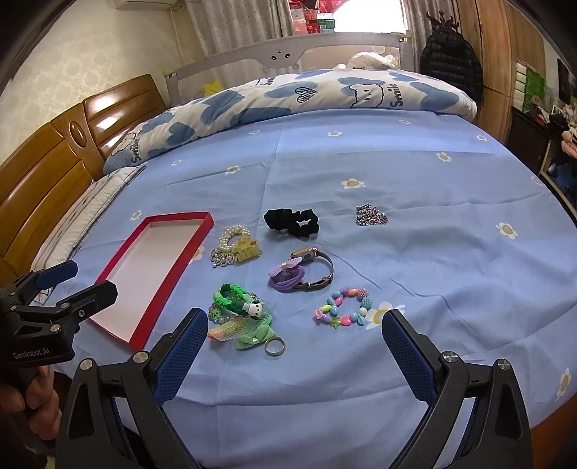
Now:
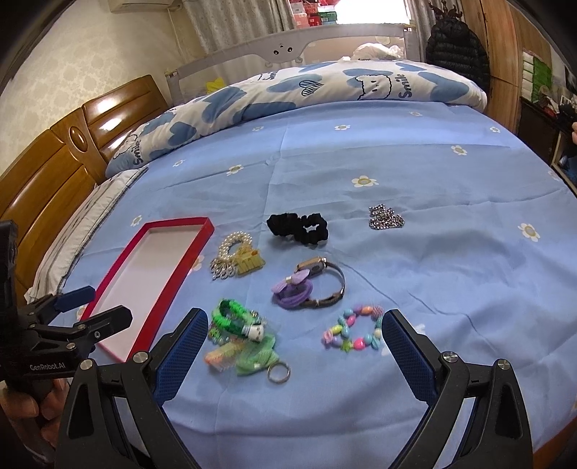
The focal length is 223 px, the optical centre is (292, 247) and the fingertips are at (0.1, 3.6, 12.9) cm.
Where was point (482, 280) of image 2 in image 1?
[460, 270]
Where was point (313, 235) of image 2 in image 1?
[305, 228]
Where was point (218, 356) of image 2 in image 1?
[220, 332]
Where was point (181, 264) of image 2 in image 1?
[183, 254]
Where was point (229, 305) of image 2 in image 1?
[230, 288]
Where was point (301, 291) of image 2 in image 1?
[294, 275]
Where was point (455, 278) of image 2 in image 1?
[434, 267]
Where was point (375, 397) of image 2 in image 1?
[362, 366]
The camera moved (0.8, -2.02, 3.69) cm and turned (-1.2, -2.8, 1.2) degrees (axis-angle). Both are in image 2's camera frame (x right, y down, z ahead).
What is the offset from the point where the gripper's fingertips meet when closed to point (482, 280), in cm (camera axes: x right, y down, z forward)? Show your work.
Same point in image 1: (460, 270)
Lens distortion: too large to triangulate
Estimated depth ≈ 20.5 cm
Right of the camera ≈ 24.3 cm
Down from the camera ≈ 4.3 cm
From the fingertips = (right, down, depth) − fingertips = (24.3, 4.3, 20.5) − (0.1, 3.6, 12.9) = (24.2, 0.7, 7.6) cm
Between the fingers? no
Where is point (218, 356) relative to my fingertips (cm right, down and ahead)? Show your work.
Same point in image 1: (220, 332)
Lens distortion: too large to triangulate
Estimated depth ≈ 21.0 cm
Right of the camera ≈ -8.1 cm
Down from the camera ≈ 11.8 cm
From the fingertips = (right, down, depth) − fingertips = (-8.1, 11.8, 21.0) − (0.1, 3.6, 12.9) = (-8.2, 8.2, 8.1) cm
Between the fingers? no
